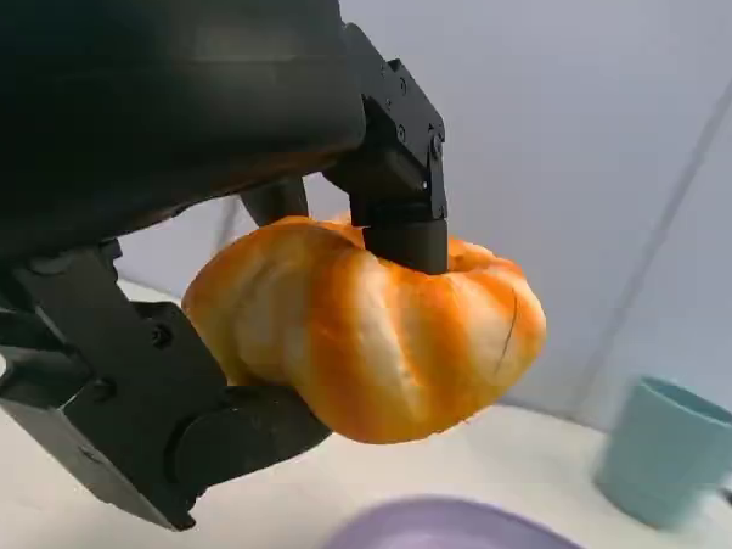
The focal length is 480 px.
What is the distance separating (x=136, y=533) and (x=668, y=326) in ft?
1.652

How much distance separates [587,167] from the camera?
0.447 meters

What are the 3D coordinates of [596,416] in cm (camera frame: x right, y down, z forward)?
(26.3, 16.3, 54.1)

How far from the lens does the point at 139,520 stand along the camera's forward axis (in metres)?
0.232

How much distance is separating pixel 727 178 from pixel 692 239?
63 millimetres

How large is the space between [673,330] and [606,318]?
73 millimetres

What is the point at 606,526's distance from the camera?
0.367 m

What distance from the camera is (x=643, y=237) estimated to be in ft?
1.516

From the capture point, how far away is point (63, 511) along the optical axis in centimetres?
22.1

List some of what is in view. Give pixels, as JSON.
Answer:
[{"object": "bread", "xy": [378, 330]}]

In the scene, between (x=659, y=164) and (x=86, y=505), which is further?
(x=659, y=164)

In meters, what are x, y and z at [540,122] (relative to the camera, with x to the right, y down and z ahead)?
(0.161, -0.141, 0.438)

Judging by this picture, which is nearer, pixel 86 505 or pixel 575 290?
pixel 86 505

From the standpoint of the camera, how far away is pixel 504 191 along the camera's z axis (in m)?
0.460

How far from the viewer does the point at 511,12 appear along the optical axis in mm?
413

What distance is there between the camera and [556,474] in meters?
0.425

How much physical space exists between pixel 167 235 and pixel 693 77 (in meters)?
0.510
